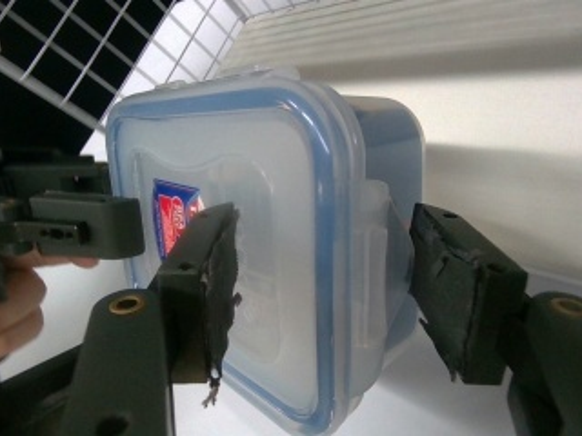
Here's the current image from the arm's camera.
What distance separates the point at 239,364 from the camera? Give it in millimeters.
115
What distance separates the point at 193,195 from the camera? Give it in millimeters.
124
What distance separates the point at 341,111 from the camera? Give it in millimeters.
75
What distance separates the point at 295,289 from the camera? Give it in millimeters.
85
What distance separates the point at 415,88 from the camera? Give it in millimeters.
197
